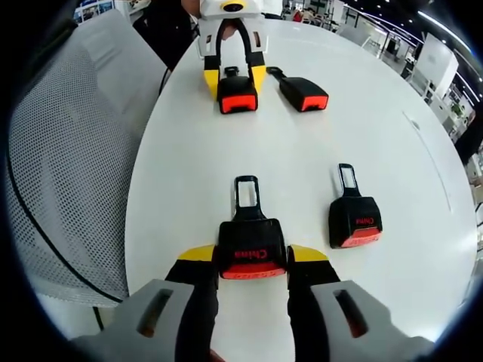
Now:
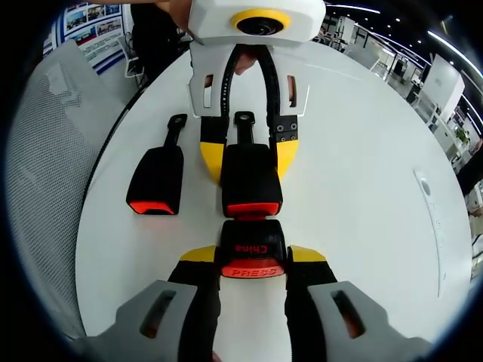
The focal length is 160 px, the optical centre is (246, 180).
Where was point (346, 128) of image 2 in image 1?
[344, 80]
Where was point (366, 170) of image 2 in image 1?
[363, 102]
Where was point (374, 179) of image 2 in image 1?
[370, 108]
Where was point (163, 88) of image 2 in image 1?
[198, 57]
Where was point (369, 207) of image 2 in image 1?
[370, 120]
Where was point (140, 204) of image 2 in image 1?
[230, 102]
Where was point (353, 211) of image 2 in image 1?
[360, 120]
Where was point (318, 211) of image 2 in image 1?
[339, 116]
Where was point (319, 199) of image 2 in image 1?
[338, 110]
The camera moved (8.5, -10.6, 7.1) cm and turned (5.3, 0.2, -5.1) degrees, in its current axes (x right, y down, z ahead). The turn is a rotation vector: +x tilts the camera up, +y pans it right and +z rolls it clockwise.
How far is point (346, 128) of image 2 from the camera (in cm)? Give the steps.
Same point in image 1: (344, 80)
Lens distortion: too large to triangulate
Depth by eye ≈ 22.6 cm
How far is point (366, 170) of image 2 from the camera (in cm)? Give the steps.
Same point in image 1: (363, 102)
Lens distortion: too large to triangulate
Depth by eye ≈ 18.6 cm
